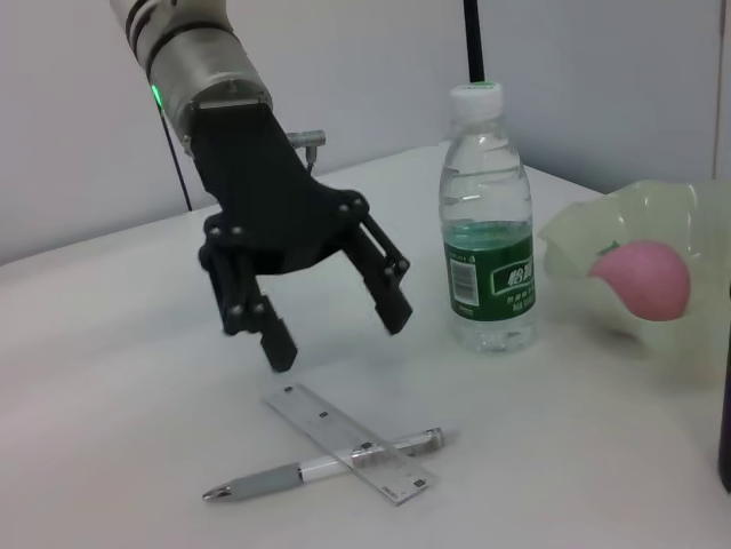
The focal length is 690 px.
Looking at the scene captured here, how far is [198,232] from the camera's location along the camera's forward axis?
0.773m

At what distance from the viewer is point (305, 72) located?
33.08 inches

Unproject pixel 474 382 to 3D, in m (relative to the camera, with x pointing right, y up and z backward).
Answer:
(0.066, -0.069, -0.450)

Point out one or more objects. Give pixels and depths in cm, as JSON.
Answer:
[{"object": "ruler", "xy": [348, 439], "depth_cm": 41.4}]

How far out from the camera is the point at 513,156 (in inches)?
16.92

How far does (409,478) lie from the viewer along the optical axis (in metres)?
0.379

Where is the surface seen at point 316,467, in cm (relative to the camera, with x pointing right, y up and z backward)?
(-3.2, -10.7, -39.1)

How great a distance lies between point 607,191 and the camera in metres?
0.731

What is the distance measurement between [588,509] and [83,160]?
0.647 meters

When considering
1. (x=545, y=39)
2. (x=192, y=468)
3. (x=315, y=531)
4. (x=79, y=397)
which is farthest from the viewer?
(x=545, y=39)

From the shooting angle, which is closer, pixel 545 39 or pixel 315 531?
pixel 315 531

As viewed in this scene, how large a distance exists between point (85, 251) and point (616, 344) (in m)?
0.575

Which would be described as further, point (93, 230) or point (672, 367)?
point (93, 230)

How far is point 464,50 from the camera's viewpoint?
0.915 meters

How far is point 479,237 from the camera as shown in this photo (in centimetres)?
43.4

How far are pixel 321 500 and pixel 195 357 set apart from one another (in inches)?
7.82

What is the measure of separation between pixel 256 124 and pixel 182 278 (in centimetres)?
33.8

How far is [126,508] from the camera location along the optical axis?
15.53 inches
